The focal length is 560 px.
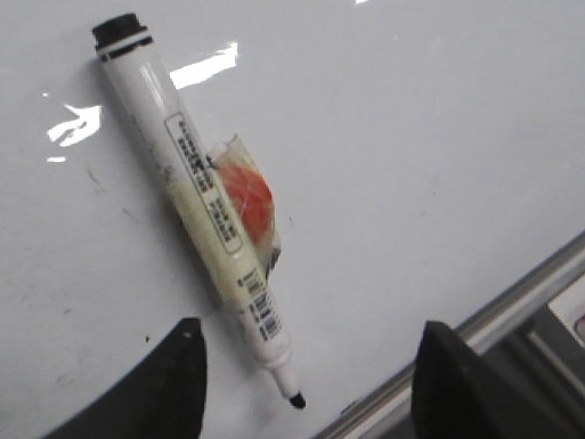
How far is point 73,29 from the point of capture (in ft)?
0.496

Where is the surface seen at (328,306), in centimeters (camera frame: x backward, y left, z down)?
(-21.0, -1.4, 3.2)

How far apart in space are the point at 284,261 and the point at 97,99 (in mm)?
80

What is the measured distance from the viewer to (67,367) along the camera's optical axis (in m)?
0.169

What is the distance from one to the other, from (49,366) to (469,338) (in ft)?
0.559

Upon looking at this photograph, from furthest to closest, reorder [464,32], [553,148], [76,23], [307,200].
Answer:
[553,148] → [464,32] → [307,200] → [76,23]

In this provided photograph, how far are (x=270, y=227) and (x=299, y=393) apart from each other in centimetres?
6.3

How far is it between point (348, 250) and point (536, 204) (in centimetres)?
10.5

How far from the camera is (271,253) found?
0.630ft

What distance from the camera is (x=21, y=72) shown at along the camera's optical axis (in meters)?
0.148

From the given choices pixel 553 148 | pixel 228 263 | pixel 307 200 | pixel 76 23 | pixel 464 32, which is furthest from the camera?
pixel 553 148

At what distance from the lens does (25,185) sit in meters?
0.154

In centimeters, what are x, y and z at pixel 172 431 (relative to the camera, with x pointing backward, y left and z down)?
(-8.8, 1.8, 3.2)

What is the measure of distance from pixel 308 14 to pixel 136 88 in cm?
6.7

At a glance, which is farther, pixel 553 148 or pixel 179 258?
pixel 553 148

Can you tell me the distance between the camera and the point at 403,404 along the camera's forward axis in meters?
0.234

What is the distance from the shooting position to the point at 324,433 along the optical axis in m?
0.221

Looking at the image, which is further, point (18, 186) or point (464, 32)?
point (464, 32)

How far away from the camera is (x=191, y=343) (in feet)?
0.326

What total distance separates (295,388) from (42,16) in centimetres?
13.9

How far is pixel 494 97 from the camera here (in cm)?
23.1

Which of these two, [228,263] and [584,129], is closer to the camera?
[228,263]

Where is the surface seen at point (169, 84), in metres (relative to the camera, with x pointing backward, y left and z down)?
(-0.154, 0.034, -0.037)
